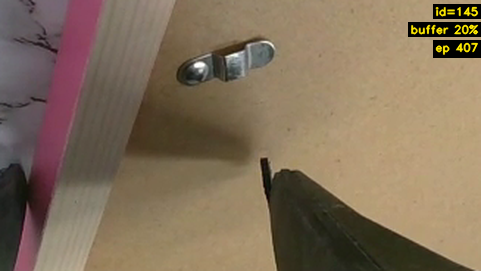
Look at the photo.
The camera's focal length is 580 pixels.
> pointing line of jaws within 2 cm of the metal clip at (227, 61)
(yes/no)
No.
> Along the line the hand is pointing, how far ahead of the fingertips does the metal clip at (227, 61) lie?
1.5 cm.
